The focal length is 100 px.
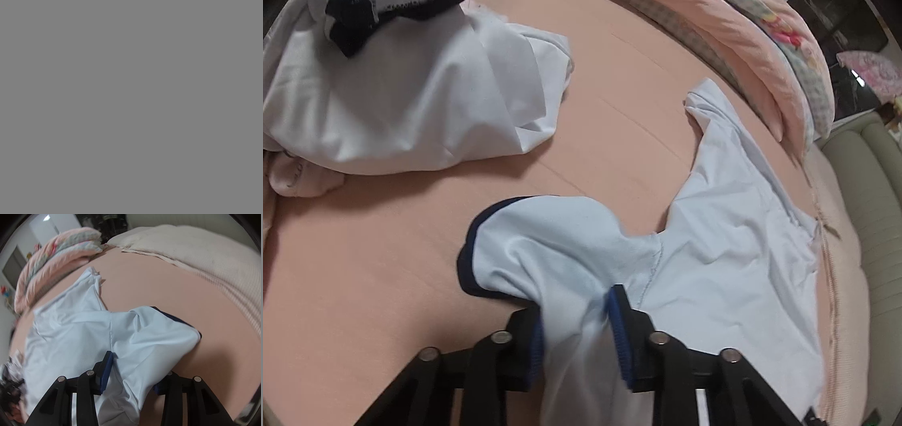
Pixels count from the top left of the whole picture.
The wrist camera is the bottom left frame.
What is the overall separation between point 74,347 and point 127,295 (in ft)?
0.427

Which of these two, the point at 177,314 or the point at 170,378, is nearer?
the point at 170,378

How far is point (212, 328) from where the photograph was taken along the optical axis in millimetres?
98

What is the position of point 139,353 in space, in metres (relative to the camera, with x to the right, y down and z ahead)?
(0.010, 0.027, 0.101)

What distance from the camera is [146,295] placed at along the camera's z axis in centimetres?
16.7

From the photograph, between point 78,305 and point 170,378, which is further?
point 78,305

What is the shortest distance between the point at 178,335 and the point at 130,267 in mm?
249

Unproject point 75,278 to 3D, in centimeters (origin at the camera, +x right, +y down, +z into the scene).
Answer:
(-25.6, -22.9, 38.2)

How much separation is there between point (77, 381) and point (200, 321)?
150 mm

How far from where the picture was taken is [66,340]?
159mm

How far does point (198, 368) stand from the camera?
0.083 metres

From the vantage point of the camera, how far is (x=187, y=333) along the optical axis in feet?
0.304

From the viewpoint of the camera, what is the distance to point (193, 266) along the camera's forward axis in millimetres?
171

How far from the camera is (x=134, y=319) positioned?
128 mm

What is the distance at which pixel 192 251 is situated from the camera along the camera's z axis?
0.534 ft

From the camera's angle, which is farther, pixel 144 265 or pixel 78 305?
pixel 144 265

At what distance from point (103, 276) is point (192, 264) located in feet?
0.826
